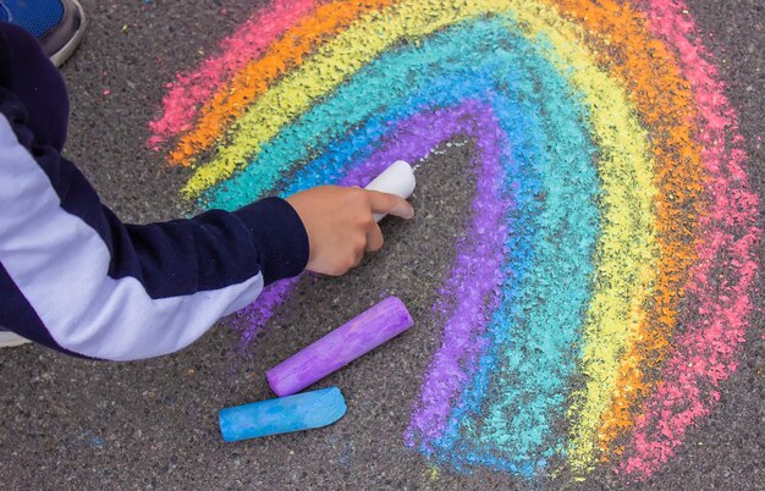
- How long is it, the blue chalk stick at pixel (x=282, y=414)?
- Around 80 mm long.
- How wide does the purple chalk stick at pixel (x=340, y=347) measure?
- 22 mm
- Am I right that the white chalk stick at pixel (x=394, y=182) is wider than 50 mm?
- No
